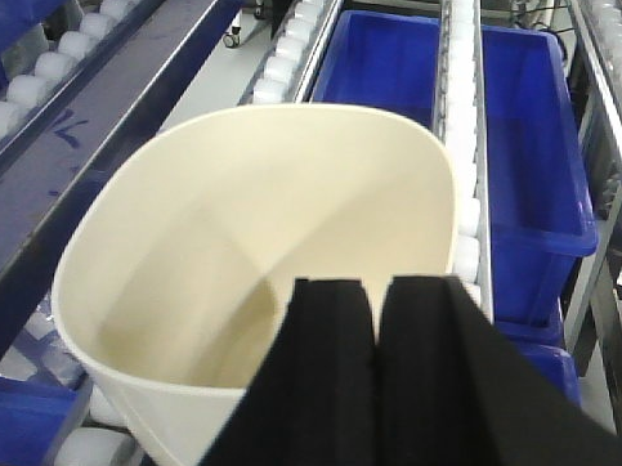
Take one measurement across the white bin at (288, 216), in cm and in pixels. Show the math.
Physical size ≈ 14.5 cm
Edges: (86, 370), (412, 122)
Apparent size = √((412 − 86)² + (370 − 122)²) = 410 px
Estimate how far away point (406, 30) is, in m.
1.029
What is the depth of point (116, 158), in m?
0.385
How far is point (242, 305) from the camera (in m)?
0.320
